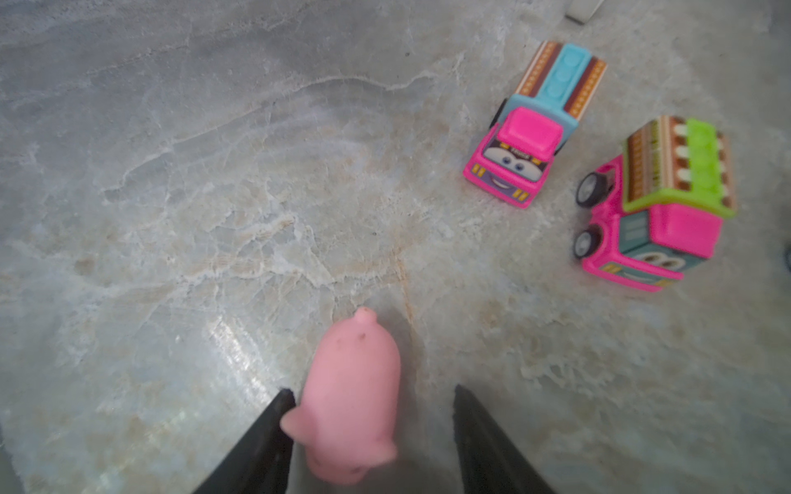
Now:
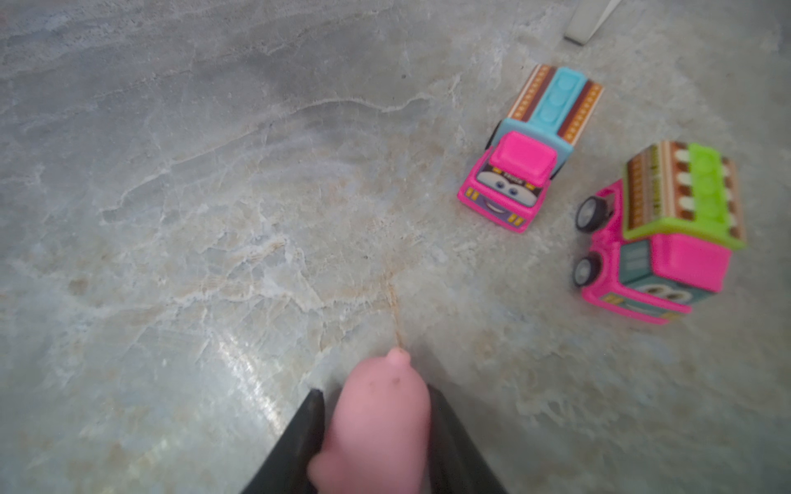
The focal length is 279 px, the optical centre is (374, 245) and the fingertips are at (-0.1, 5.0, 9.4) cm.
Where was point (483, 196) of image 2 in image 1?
[489, 173]
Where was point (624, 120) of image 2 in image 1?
[622, 99]
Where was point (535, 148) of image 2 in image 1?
[542, 123]
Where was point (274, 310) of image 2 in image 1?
[286, 286]
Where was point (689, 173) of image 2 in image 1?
[686, 146]
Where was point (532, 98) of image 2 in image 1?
[539, 74]
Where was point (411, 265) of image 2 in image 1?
[419, 241]
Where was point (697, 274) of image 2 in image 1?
[691, 241]
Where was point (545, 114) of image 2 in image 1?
[552, 89]
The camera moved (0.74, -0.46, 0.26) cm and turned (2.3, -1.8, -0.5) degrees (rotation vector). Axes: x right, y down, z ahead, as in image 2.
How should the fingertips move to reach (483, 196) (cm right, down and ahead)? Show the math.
In image 1: (489, 173)
Lens distortion: small
Corrected for the turn = (489, 173) rotated by (-2.3, 1.8, 0.5) degrees = (499, 185)
Disparity in x = 499 − 483 = 16 px
Pixels from centre = 499 − 374 = 125 px
Depth = (focal length × move right − pixels from centre × move ahead) / disparity = (279 × 0.74 − 125 × 0.26) / 16 = (206.46 − 32.5) / 16 = 173.96 / 16 = 10.9 cm
Right of the camera = (x − centre x) × depth / focal length = (483 − 374) × 10.9 / 279 = 4.3 cm
Down from the camera = (y − centre y) × depth / focal length = (196 − 245) × 10.9 / 279 = -1.9 cm
Offset = (right, down, depth) − fingertips = (4.3, -1.9, 10.9) − (-0.1, 5.0, 9.4) = (4.4, -6.9, 1.5) cm
If I closed now, would that point be between the fingertips? no
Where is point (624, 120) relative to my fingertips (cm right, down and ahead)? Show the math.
In image 1: (622, 99)
Lens distortion: small
Corrected for the turn = (622, 99) rotated by (-2.3, 1.8, 0.5) degrees = (634, 111)
Disparity in x = 634 − 624 = 10 px
Pixels from centre = 634 − 374 = 260 px
Depth = (focal length × move right − pixels from centre × move ahead) / disparity = (279 × 0.74 − 260 × 0.26) / 10 = (206.46 − 67.6) / 10 = 138.86 / 10 = 13.9 cm
Right of the camera ≈ 12.6 cm
Down from the camera ≈ -5.8 cm
Offset = (right, down, depth) − fingertips = (12.6, -5.8, 13.9) − (-0.1, 5.0, 9.4) = (12.7, -10.8, 4.5) cm
If I closed now, would that point be between the fingertips? no
